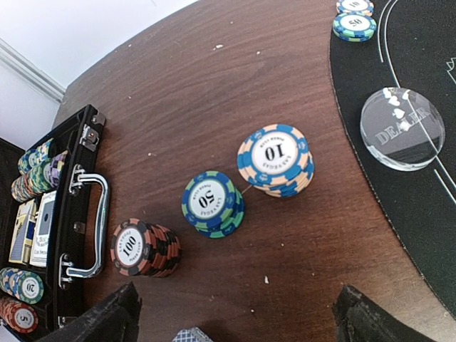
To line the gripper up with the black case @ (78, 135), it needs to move 17.8 cm left.
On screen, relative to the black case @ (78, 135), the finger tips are lower.
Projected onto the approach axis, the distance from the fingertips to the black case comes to 16.3 cm.
